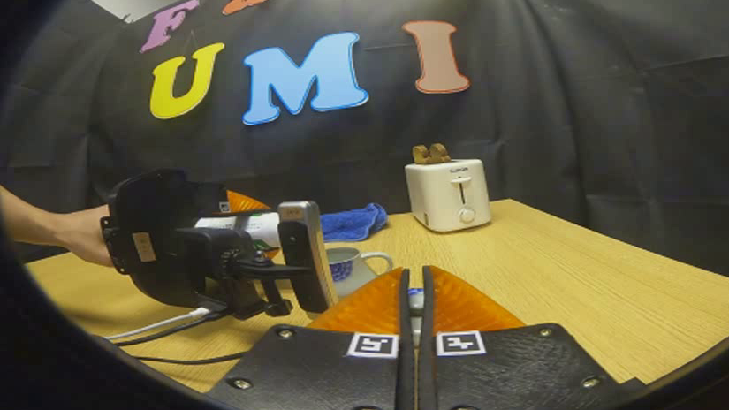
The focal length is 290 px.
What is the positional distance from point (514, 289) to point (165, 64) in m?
1.201

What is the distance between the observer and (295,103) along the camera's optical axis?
71.2cm

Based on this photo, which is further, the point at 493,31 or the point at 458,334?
the point at 493,31

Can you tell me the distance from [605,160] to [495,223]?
12.43 inches

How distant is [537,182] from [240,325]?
740 mm

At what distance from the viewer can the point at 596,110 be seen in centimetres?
45.7

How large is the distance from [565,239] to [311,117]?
25.72 inches

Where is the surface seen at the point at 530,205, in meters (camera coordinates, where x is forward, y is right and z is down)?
(0.696, 0.448, 0.006)

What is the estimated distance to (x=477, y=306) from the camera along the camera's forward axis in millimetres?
99

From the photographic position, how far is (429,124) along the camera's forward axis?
709mm

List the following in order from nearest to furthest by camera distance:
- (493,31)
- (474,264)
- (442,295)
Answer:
(442,295), (474,264), (493,31)

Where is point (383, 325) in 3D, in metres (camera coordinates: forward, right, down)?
(0.092, 0.006, 0.047)

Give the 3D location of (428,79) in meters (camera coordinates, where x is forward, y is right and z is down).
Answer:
(0.677, 0.162, -0.368)

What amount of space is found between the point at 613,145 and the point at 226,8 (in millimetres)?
1264

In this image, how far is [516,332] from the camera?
71 millimetres

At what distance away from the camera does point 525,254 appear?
0.341m

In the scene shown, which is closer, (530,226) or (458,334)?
(458,334)

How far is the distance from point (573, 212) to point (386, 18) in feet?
2.574

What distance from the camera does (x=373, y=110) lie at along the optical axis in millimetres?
703

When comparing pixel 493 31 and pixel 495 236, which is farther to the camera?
pixel 493 31

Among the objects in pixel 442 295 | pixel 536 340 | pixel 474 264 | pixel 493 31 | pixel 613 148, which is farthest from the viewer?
pixel 493 31

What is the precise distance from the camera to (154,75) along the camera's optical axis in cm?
74.8

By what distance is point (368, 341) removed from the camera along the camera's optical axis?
7.7 cm
